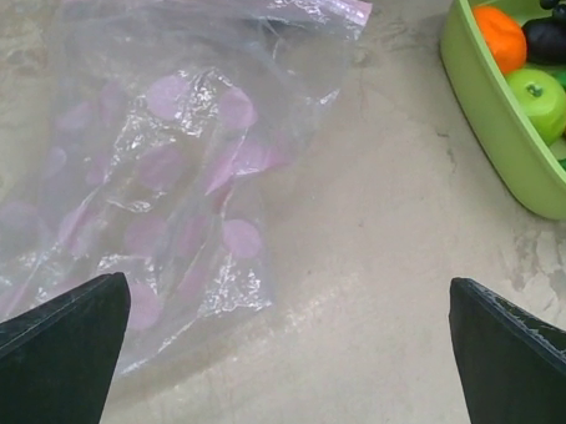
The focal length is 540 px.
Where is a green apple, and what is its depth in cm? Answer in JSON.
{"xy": [539, 92], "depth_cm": 46.5}
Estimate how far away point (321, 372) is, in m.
0.38
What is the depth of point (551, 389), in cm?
8.5
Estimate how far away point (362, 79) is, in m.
0.51
